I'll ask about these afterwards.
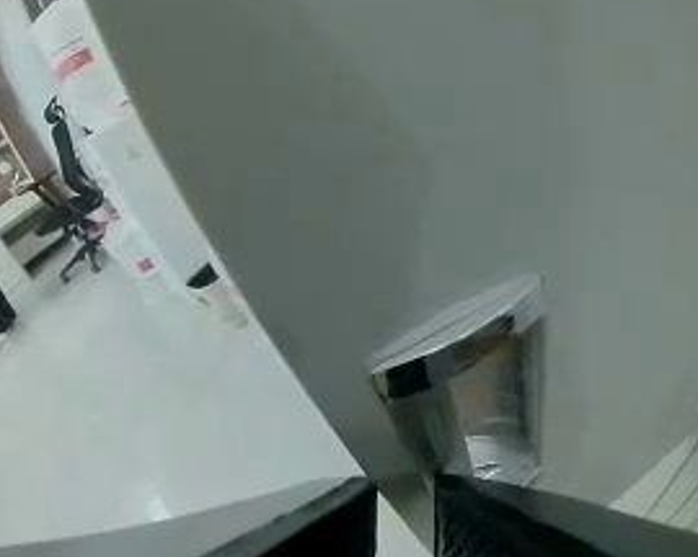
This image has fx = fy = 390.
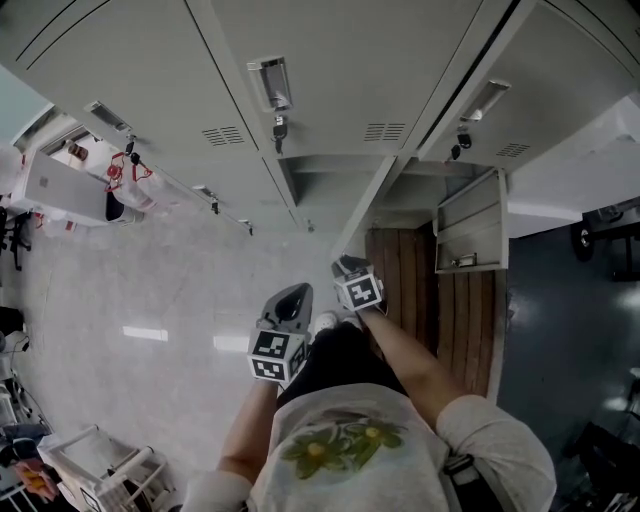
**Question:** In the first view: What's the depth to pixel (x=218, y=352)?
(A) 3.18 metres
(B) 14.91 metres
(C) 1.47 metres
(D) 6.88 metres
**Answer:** (C) 1.47 metres

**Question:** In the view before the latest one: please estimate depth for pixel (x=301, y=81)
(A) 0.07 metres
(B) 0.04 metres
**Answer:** (A) 0.07 metres

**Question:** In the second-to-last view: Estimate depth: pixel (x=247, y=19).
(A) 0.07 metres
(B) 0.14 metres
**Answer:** (A) 0.07 metres

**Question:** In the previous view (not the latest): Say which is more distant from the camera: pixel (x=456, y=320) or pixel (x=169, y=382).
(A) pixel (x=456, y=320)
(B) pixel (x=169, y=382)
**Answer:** (B) pixel (x=169, y=382)

